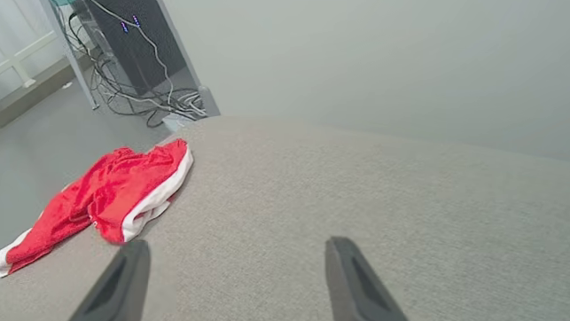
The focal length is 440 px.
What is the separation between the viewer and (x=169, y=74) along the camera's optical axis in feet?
5.86

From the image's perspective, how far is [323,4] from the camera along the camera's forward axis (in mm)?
758

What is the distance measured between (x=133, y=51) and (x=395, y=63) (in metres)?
1.16

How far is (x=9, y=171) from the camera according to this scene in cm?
170.9

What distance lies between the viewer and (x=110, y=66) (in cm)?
165.9

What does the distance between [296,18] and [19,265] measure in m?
0.60

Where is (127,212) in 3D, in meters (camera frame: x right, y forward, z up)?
(-0.176, 0.471, -0.057)

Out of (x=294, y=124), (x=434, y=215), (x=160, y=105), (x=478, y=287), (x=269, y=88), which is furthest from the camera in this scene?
(x=160, y=105)

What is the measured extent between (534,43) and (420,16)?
150mm

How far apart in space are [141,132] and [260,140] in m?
1.17

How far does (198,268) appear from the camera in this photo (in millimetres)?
401

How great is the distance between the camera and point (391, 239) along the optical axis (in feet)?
1.20

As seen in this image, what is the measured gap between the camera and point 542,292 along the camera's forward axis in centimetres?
29.2

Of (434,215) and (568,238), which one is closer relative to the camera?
(568,238)

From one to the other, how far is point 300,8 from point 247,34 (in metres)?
0.15

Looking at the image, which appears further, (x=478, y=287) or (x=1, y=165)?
(x=1, y=165)

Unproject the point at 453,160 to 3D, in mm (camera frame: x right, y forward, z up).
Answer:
(159, 441, -2)

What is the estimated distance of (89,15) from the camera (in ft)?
4.85

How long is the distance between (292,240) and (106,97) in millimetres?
1684

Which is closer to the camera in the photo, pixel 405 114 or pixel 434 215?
pixel 434 215

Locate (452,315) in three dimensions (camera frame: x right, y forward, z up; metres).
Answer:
(0.111, 0.294, -0.103)

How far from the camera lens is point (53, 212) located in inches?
21.75

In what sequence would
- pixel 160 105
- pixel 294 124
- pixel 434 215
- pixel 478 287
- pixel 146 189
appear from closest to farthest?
pixel 478 287, pixel 434 215, pixel 146 189, pixel 294 124, pixel 160 105
